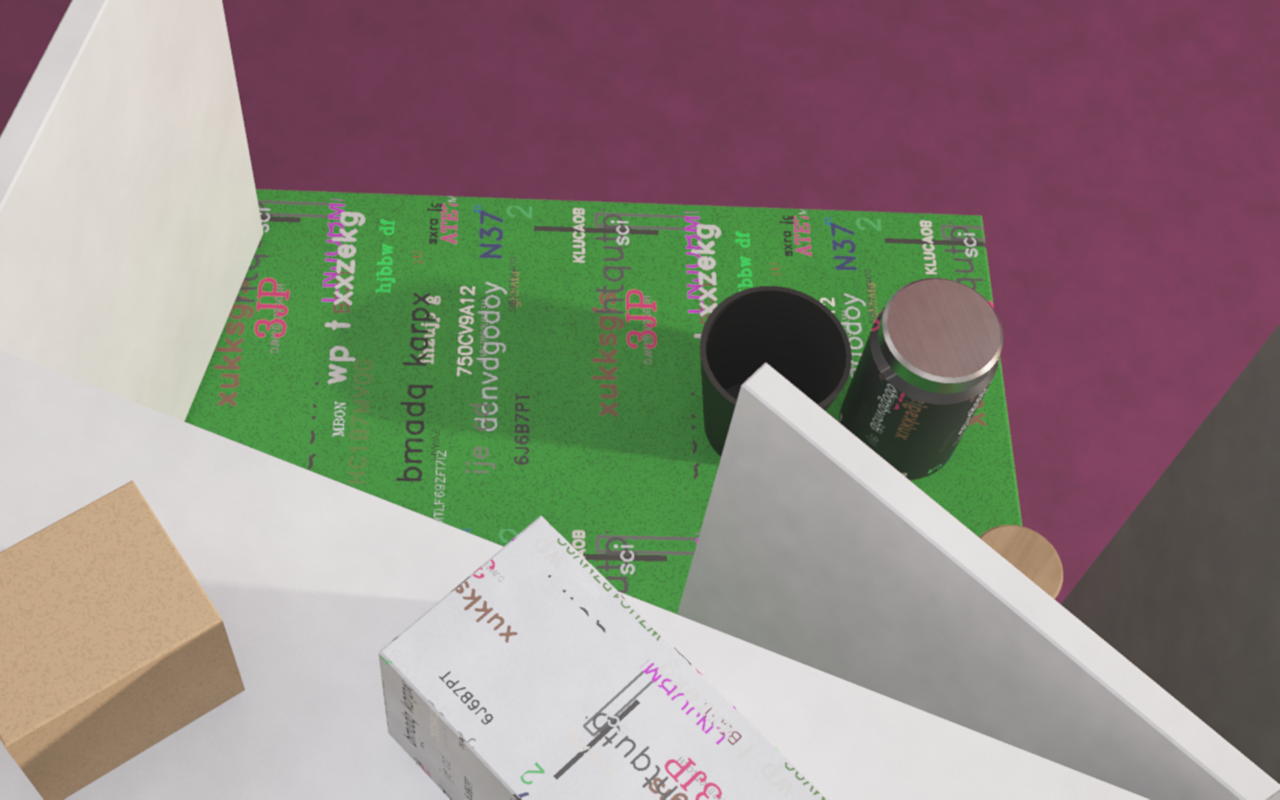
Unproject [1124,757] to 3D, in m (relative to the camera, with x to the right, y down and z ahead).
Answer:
(0.176, 0.130, 0.644)

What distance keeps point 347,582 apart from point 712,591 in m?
0.246

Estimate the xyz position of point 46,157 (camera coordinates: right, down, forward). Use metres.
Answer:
(-0.236, -0.096, 0.705)

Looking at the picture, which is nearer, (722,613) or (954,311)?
(722,613)

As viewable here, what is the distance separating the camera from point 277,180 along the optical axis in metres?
1.981

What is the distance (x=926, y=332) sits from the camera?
3.007 ft

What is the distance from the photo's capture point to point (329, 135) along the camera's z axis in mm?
2017

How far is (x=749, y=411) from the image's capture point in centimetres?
67.5

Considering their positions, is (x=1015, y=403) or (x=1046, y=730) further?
(x=1015, y=403)

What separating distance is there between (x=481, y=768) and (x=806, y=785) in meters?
0.094

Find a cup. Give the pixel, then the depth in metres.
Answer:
[774,340], 0.991 metres

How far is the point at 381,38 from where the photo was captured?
2.090m

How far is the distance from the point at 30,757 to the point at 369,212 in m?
0.576

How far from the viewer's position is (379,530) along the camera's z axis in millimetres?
624

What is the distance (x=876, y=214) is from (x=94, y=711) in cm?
67.4

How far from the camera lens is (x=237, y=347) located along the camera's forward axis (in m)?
1.010

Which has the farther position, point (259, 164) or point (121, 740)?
point (259, 164)

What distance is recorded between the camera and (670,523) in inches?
38.59
